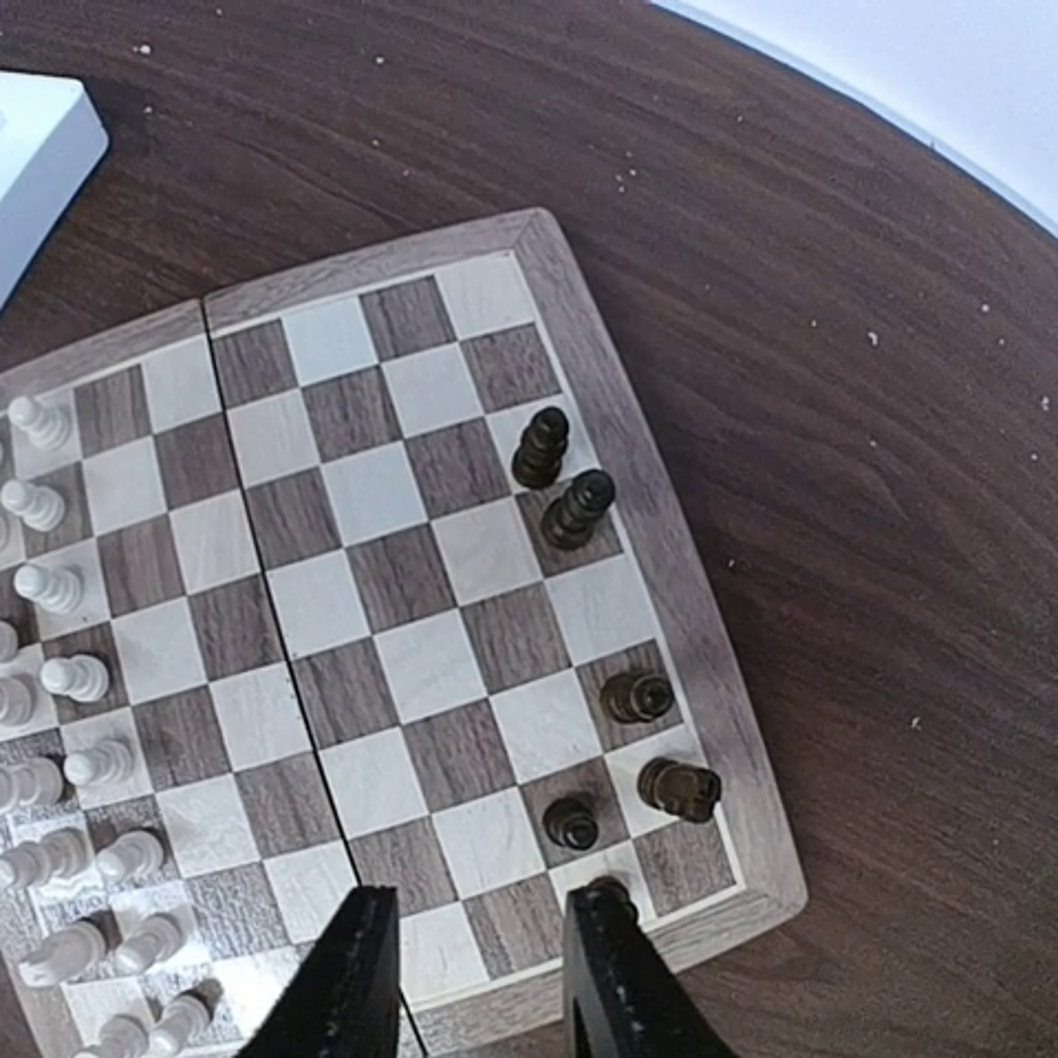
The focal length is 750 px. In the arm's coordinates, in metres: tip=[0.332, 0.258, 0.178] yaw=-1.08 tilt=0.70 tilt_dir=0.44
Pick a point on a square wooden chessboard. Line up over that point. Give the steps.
Square wooden chessboard: at (333, 618)
Where the gripper would land: (463, 816)
Gap right in the picture ≈ -0.042 m
Gap up in the picture ≈ 0.064 m
Picture right, in the arm's axes = (cos(yaw), sin(yaw)) = (cos(-1.08), sin(-1.08)) = (0.471, -0.882)
Picture up, in the arm's axes = (-sin(yaw), cos(yaw)) = (0.882, 0.471)
Move = gap right × picture right + gap up × picture up = -0.042 × (0.471, -0.882) + 0.064 × (0.882, 0.471) = (0.037, 0.067) m
New position = tip + move = (0.332, 0.258) + (0.037, 0.067) = (0.369, 0.325) m
Distance to move = √(0.037² + 0.067²) = 0.077 m
Already lined up (within 0.02 m)? 0.077 ≥ 0.02, so no
